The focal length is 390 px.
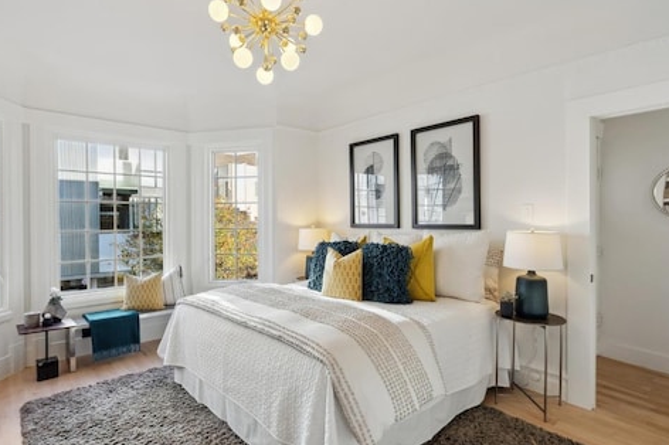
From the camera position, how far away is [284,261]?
4.40 m

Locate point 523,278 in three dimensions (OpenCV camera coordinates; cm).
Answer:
(127, 38, 270)

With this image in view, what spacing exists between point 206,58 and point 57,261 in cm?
237

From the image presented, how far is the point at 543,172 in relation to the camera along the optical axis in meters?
2.93

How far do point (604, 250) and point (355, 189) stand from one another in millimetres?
2410

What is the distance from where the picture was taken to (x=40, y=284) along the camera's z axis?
3506mm

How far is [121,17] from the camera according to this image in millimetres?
2695

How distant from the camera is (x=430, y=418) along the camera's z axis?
2.26 meters

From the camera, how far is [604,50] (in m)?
2.66

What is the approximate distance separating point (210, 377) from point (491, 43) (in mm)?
3170

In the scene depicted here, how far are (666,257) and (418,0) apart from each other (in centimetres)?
289

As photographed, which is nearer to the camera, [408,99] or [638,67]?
[638,67]

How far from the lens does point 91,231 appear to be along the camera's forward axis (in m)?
3.89

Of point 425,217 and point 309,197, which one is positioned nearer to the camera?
point 425,217

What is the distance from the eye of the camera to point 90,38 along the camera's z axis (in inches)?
118

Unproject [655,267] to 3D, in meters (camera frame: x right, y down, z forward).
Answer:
(2.70, 0.38, 3.40)

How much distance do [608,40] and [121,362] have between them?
4.55 metres

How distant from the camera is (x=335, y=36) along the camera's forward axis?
305 centimetres

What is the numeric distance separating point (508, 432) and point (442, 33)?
2747 millimetres

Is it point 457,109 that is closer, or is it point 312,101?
point 457,109

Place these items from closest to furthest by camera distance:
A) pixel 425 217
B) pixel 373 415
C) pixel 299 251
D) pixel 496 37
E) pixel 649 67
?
pixel 373 415 → pixel 649 67 → pixel 496 37 → pixel 425 217 → pixel 299 251

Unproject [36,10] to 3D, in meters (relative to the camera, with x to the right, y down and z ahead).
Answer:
(-1.99, -1.41, 2.57)

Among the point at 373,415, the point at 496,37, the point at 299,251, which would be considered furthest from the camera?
the point at 299,251
